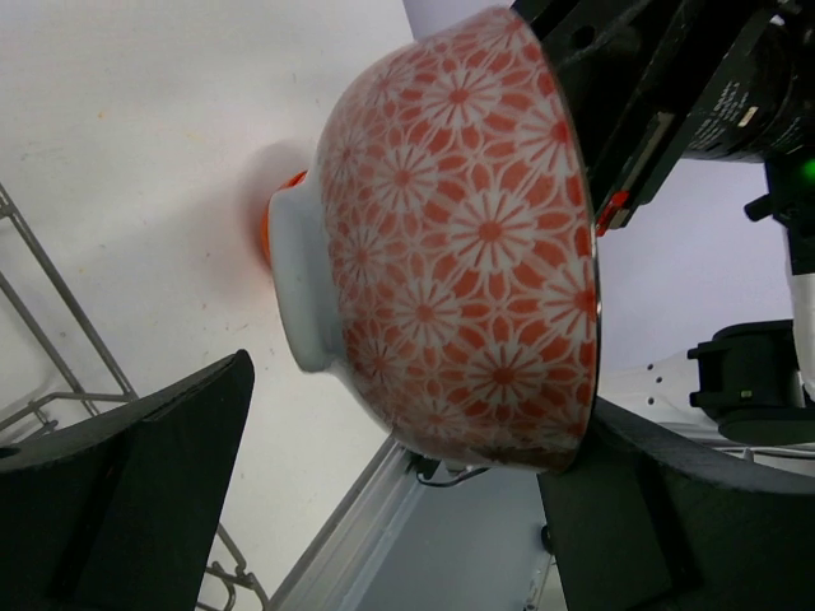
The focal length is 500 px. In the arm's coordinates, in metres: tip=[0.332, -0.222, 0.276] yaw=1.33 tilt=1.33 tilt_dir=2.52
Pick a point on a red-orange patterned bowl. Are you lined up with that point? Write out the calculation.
Red-orange patterned bowl: at (434, 267)
Where the gripper would land, going straight down: (28, 392)
Gap right in the picture ≈ -0.052 m (as if seen from straight overhead; perspective puts the point's pixel right of the landing spot)
Gap up in the picture ≈ 0.008 m
Picture right, in the arm's axes = (cos(yaw), sin(yaw)) = (cos(1.33), sin(1.33)) = (0.238, 0.971)
Picture up, in the arm's axes = (-sin(yaw), cos(yaw)) = (-0.971, 0.238)
Move = gap right × picture right + gap up × picture up = -0.052 × (0.238, 0.971) + 0.008 × (-0.971, 0.238) = (-0.020, -0.049) m
Goal = tip + move = (0.332, -0.222) + (-0.020, -0.049) = (0.312, -0.271) m
Length of the move = √((-0.020)² + (-0.049)²) = 0.053 m
Lined up (within 0.02 m)? 0.053 ≥ 0.02, so no
